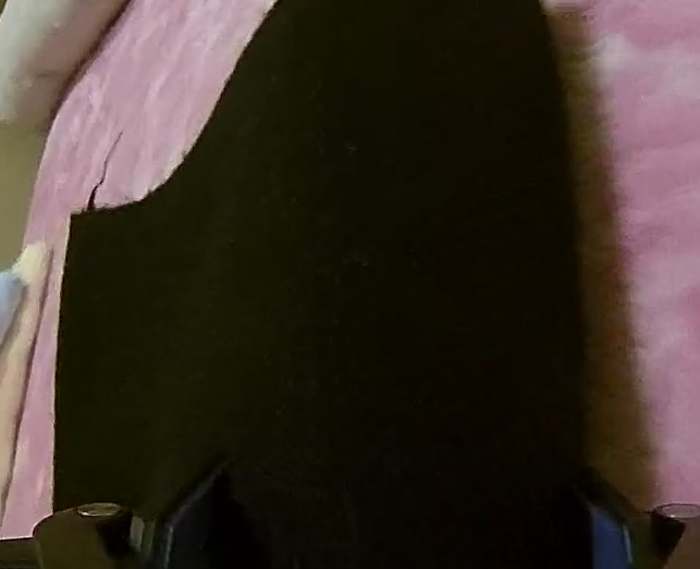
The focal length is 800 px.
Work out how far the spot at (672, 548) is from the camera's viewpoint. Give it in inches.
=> 3.5 inches
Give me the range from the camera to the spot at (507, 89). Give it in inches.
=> 6.5 inches
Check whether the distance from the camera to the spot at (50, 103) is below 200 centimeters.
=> Yep
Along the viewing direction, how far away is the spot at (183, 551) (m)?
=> 0.106 meters
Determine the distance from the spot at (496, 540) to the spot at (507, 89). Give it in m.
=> 0.094 meters
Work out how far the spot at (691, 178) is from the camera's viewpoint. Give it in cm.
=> 14.2 centimeters
